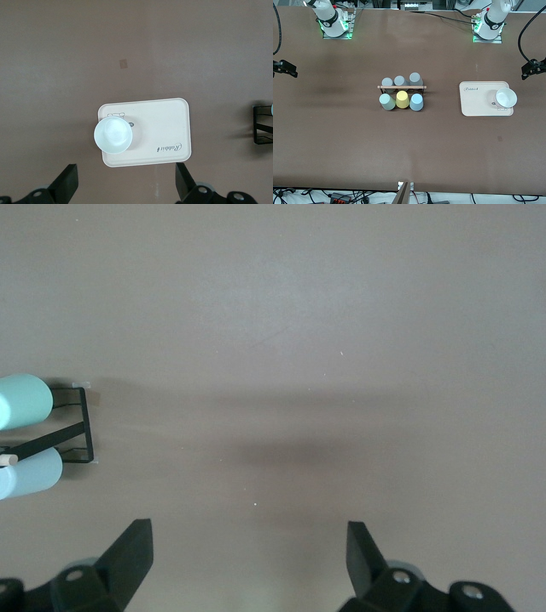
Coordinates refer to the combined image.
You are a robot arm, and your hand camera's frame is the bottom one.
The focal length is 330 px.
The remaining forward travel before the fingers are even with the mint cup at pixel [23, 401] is 26 cm.
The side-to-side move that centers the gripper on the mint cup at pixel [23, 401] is 31 cm to the left.
